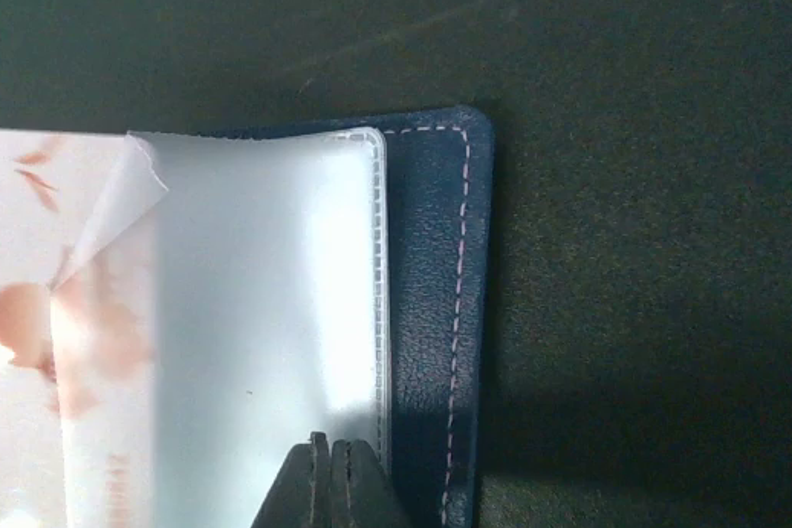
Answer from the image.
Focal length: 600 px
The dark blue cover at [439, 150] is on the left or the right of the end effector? Right
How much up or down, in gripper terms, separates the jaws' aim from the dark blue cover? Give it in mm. Up by 47 mm
